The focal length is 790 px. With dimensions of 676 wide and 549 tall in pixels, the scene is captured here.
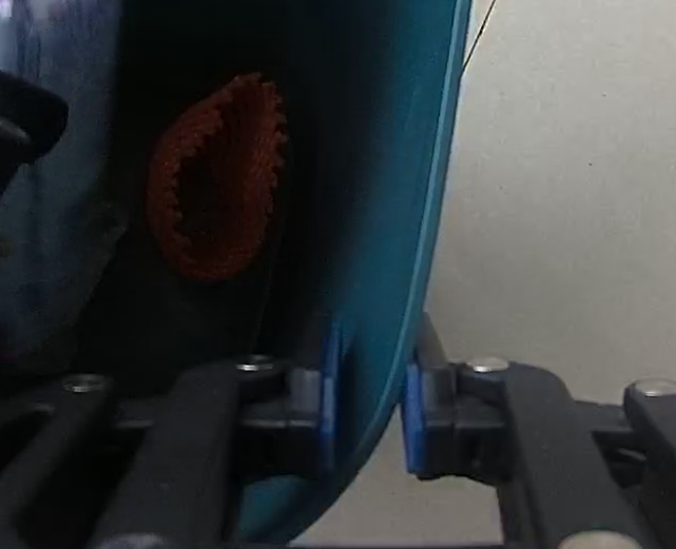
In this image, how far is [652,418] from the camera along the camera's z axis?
8.5 cm

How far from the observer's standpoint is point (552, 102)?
0.440 metres

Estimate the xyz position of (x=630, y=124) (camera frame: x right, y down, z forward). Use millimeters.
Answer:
(177, -88, 445)

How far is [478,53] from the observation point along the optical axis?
440 mm

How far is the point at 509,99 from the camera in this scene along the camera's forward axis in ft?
1.432

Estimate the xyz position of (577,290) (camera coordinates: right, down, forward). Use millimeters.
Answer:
(133, 11, 425)

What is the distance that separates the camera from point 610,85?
447mm

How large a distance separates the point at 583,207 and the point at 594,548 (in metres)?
0.396

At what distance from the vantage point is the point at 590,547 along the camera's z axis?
6.1 centimetres

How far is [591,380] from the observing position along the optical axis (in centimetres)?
41.9

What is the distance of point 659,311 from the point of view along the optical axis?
430mm
